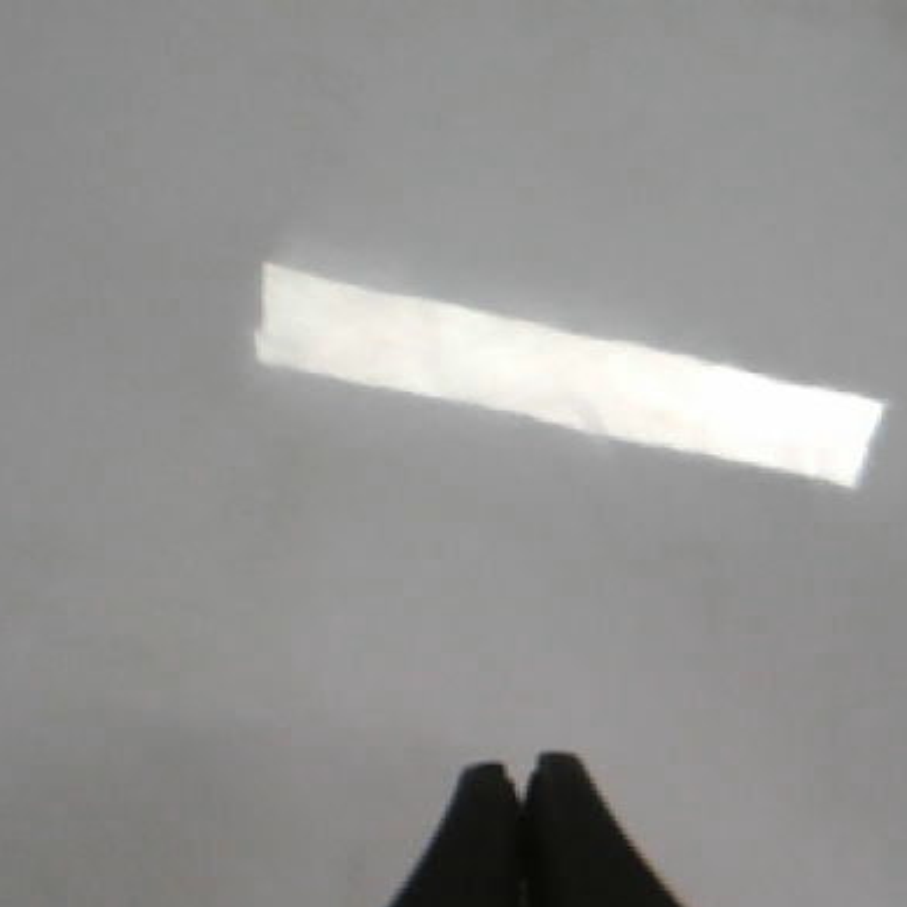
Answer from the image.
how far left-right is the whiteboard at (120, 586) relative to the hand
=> left: 6.9 centimeters
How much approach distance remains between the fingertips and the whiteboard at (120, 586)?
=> approx. 8.5 centimeters
